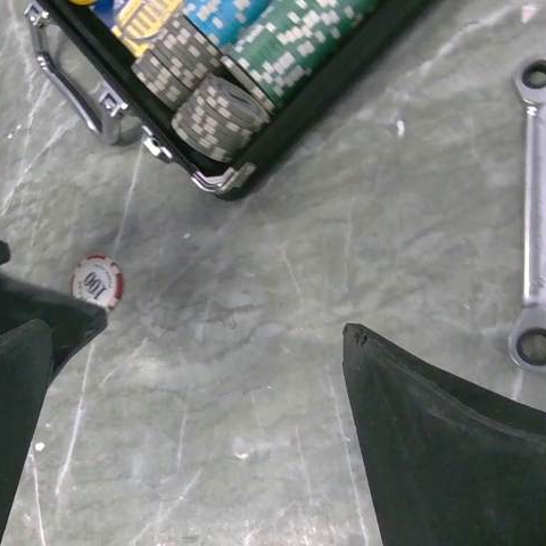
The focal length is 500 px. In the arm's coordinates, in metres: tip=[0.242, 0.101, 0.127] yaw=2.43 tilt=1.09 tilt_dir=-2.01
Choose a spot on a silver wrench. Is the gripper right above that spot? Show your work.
Silver wrench: pixel (537, 336)
Spot straight below the gripper: (311, 338)
Error right in the picture ≈ 0.099 m
Error up in the picture ≈ 0.000 m
Picture right, in the arm's axes = (cos(yaw), sin(yaw)) = (cos(2.43), sin(2.43)) = (-0.757, 0.653)
Picture up, in the arm's axes = (-sin(yaw), cos(yaw)) = (-0.653, -0.757)
Move = error right × picture right + error up × picture up = 0.099 × (-0.757, 0.653) + 0.000 × (-0.653, -0.757) = (-0.075, 0.065) m
New position = tip + move = (0.242, 0.101) + (-0.075, 0.065) = (0.167, 0.166) m
Distance to move = √((-0.075)² + 0.065²) = 0.099 m
Lined up (within 0.02 m)? 0.099 ≥ 0.02, so no
